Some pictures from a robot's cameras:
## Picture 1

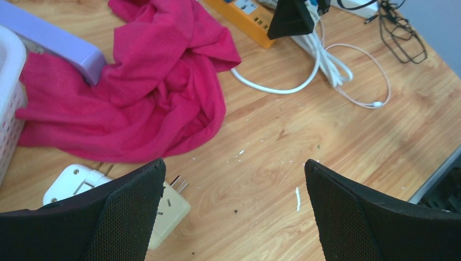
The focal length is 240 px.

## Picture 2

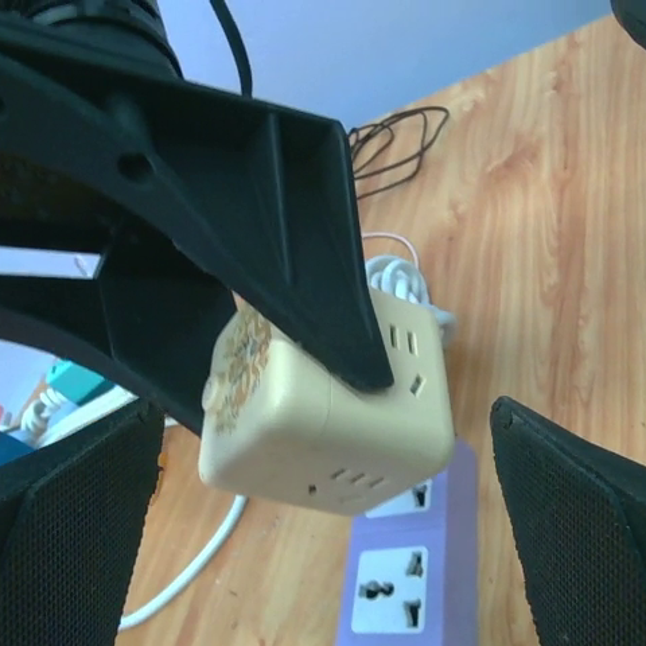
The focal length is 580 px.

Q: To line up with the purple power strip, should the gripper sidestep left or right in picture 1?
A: left
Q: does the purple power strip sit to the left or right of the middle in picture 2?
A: right
